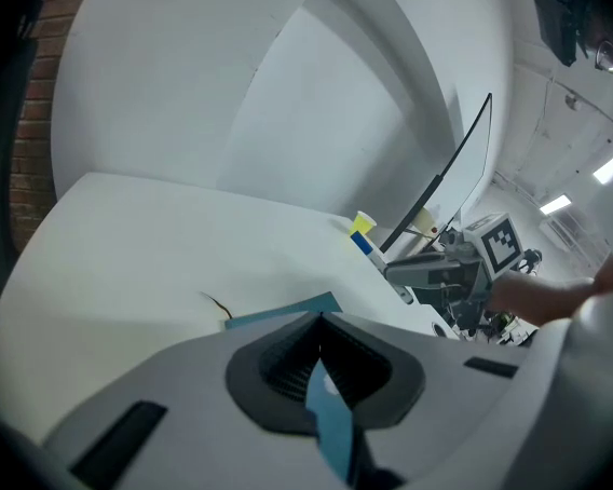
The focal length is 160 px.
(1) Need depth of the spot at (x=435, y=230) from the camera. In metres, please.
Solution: approximately 0.689 metres
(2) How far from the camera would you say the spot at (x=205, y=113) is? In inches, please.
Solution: approximately 9.1 inches
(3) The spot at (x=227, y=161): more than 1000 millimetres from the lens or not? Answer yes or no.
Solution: no
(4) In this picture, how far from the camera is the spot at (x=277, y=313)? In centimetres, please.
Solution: approximately 19.7 centimetres
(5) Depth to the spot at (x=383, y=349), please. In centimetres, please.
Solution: approximately 6.1 centimetres
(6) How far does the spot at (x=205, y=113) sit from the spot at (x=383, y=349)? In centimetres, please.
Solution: approximately 40.9 centimetres
